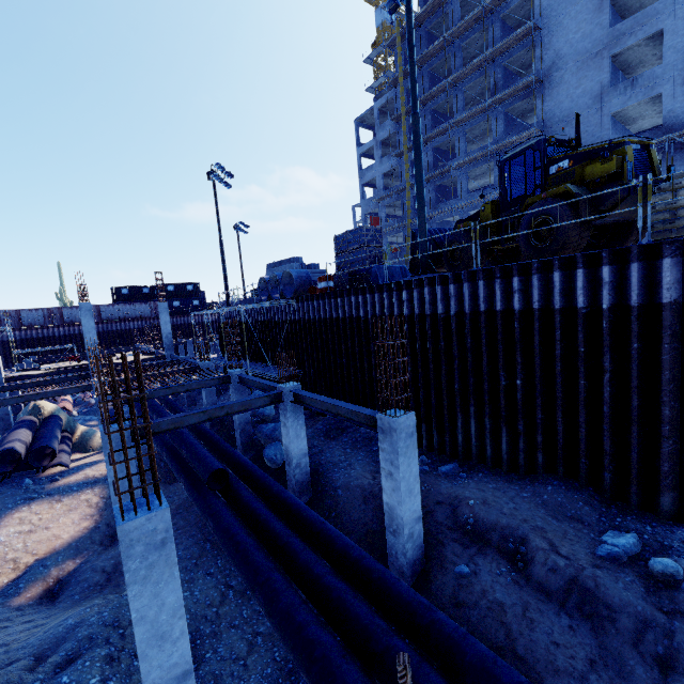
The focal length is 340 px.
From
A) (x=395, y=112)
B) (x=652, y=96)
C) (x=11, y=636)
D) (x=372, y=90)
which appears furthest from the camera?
(x=372, y=90)

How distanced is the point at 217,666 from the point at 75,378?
18887mm

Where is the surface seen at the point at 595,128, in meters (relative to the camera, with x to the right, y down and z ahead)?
(19.52, -16.39, 26.30)

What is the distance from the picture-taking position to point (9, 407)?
21.9m

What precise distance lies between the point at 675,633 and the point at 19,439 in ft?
71.8

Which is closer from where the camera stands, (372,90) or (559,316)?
(559,316)

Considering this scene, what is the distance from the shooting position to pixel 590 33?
2580cm

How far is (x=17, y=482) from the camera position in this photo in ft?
46.6

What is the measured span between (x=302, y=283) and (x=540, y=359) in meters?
13.8

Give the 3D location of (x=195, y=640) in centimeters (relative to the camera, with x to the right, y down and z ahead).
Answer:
(-337, 685, 784)

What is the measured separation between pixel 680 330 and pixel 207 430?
1683 cm

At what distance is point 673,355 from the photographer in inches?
275

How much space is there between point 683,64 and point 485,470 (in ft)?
101

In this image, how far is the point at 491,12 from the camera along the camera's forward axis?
30.8 metres

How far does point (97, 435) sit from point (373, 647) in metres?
20.9

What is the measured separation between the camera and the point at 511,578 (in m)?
7.04

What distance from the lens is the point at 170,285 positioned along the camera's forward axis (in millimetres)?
54062

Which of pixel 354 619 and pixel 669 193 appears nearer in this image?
pixel 354 619

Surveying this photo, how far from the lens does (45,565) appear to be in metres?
10.5

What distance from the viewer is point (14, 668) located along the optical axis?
6.75 metres

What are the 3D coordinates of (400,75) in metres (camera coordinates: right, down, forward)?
(6.31, -28.87, 37.03)

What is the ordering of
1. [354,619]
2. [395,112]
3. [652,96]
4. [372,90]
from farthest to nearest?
[372,90] → [395,112] → [652,96] → [354,619]
